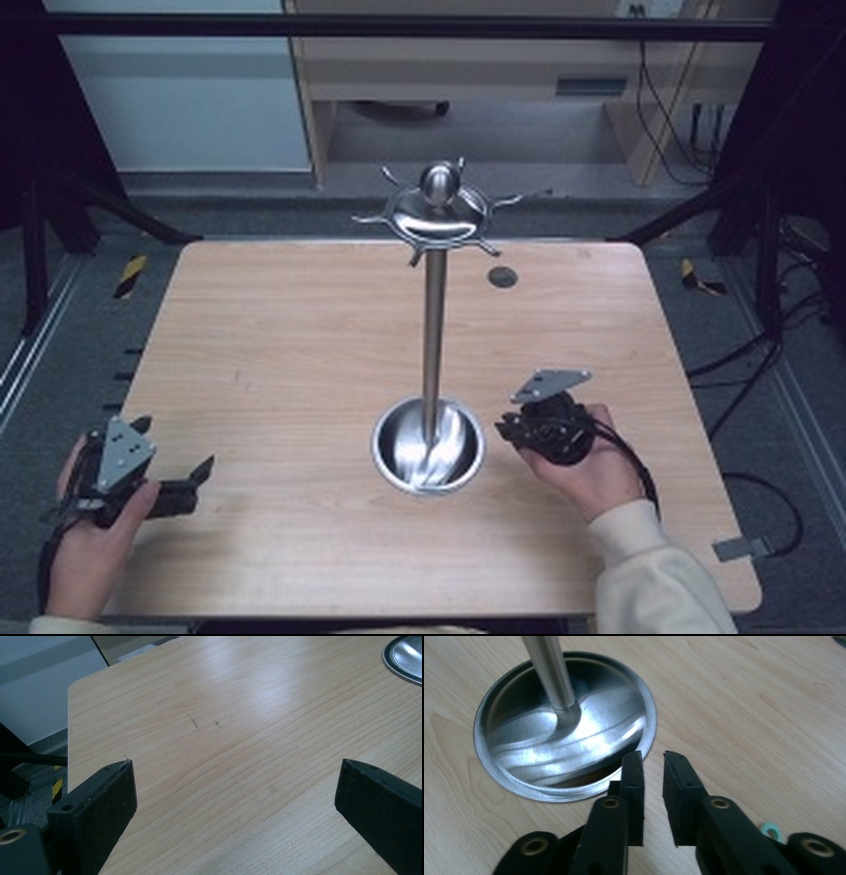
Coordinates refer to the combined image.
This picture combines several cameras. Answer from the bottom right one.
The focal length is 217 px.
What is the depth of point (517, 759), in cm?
16.0
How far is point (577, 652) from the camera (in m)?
0.21
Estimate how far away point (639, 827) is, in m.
0.08
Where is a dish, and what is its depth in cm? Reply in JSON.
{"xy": [548, 759], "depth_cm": 16.2}
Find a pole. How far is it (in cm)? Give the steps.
Location: (550, 676)
Opposite edges: (539, 674), (565, 664)
Span in pixels = sqrt((565 - 539)^2 + (674 - 664)^2) = 28 px
Actual span: about 1.7 cm
Depth = focal length * actual span / span in pixels = 217 * 1.7 / 28 = 13.2 cm
